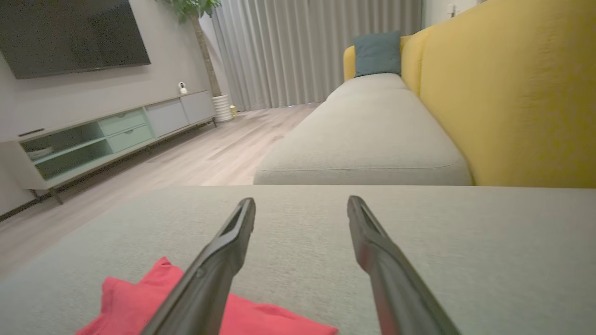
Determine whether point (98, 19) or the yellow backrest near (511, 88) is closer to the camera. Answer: The yellow backrest near (511, 88).
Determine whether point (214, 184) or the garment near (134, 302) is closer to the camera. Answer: The garment near (134, 302).
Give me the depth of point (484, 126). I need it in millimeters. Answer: Roughly 484 mm.
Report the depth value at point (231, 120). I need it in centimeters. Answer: Roughly 353.0 cm.
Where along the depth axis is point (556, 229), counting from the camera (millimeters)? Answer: Roughly 234 mm.
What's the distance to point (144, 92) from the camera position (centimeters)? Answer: Roughly 237.0 cm.
